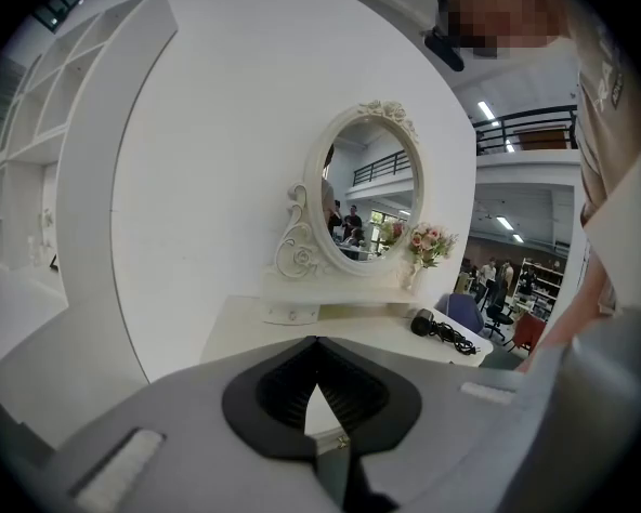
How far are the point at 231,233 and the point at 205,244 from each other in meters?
0.099

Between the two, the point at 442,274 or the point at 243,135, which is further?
the point at 442,274

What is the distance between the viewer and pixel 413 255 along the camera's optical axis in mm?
619

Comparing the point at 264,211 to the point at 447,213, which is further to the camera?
the point at 447,213

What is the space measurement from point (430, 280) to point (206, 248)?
109.7cm

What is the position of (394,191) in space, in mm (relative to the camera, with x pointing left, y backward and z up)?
(-321, -650, 283)

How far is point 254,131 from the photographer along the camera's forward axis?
1.425 ft

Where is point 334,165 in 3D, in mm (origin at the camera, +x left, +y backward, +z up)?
(-48, -519, 314)

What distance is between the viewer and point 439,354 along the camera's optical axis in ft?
1.315

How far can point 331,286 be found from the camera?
0.590m

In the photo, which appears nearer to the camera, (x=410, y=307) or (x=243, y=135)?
(x=243, y=135)

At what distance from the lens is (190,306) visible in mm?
499

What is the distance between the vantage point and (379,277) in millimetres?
661

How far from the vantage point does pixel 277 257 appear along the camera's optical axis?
0.516m

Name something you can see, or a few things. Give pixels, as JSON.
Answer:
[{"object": "oval mirror", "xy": [368, 193]}]

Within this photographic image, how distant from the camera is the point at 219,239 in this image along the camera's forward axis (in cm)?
48.8

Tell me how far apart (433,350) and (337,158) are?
2.338ft

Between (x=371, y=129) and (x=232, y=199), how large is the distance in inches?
22.86
